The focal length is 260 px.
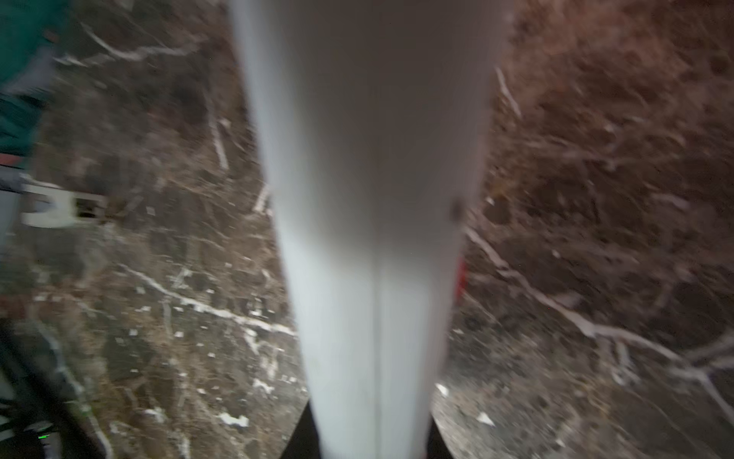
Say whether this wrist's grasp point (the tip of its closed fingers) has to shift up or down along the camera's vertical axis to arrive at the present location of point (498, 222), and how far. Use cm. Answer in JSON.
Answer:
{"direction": "up", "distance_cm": 6.0}

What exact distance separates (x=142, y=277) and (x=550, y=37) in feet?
1.310

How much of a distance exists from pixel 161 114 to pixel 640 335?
42.5 centimetres

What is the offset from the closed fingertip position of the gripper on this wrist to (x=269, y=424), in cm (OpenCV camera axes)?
(-7.7, 9.2, 11.6)

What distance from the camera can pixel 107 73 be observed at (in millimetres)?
313

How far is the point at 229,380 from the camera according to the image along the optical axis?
22.6cm

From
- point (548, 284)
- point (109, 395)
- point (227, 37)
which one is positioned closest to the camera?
point (548, 284)

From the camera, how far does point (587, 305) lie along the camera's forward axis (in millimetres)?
144

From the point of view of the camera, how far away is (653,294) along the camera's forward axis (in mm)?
135

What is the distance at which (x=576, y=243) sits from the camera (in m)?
0.147

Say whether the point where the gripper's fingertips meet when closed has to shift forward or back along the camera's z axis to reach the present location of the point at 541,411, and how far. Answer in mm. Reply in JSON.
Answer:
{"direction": "forward", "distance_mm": 54}

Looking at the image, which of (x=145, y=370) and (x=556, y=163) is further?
(x=145, y=370)

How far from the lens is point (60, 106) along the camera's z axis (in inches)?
13.62

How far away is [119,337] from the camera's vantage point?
0.280 metres

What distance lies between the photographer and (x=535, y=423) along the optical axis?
0.149 metres

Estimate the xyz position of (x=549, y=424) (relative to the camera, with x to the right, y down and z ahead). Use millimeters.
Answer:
(106, 100, 147)

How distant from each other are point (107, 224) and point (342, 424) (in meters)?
0.378

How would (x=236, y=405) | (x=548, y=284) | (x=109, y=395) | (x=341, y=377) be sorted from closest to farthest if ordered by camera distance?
(x=341, y=377), (x=548, y=284), (x=236, y=405), (x=109, y=395)

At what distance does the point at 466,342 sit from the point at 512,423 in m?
0.049

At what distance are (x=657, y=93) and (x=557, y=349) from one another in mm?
141

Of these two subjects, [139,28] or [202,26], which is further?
[139,28]

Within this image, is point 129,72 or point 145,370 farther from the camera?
point 129,72

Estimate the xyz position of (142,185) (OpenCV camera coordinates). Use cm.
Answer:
(-24.3, -5.4, 28.0)

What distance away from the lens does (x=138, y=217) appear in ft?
0.918

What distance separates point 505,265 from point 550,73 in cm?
11.3

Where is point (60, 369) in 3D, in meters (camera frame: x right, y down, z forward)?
(-0.375, 0.151, 0.315)

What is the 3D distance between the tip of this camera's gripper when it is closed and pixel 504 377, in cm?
11.0
